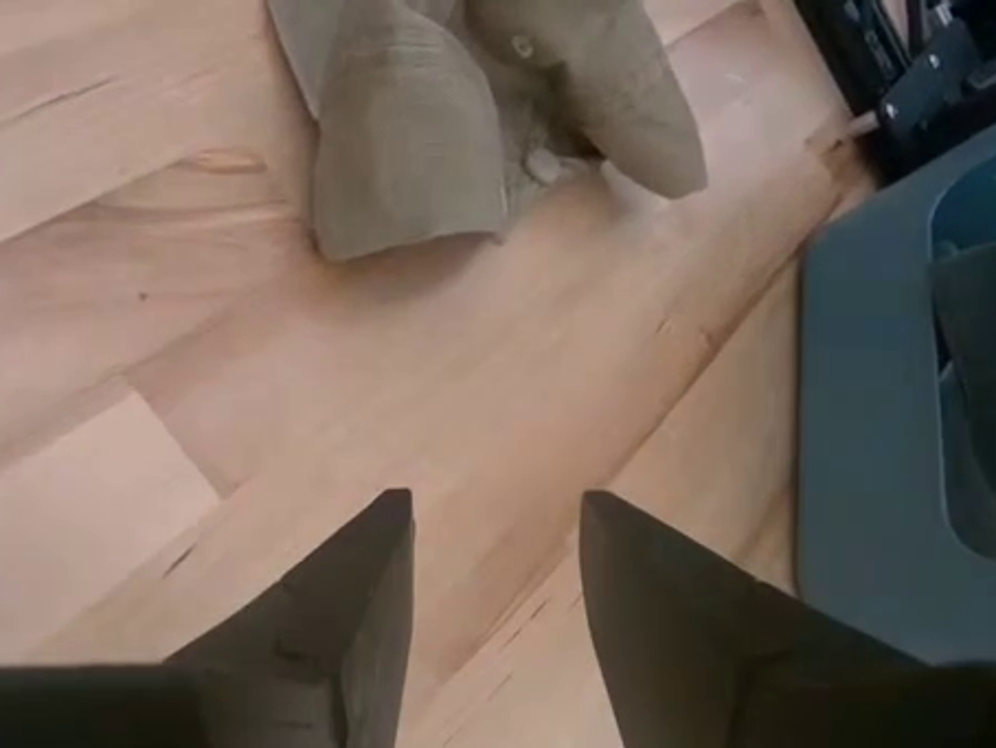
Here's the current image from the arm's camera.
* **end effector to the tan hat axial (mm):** 144
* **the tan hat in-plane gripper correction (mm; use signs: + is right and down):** [-1, -67]
